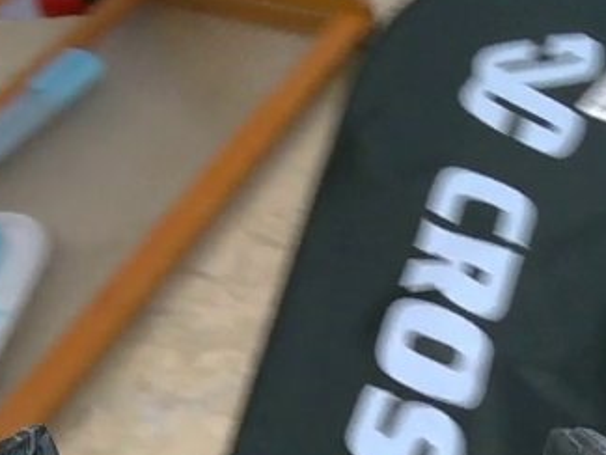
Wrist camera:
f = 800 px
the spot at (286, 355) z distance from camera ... 36.3 cm.
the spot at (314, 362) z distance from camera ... 35.6 cm.
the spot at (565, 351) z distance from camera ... 33.9 cm.
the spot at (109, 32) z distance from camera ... 56.7 cm.
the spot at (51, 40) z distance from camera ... 56.7 cm.
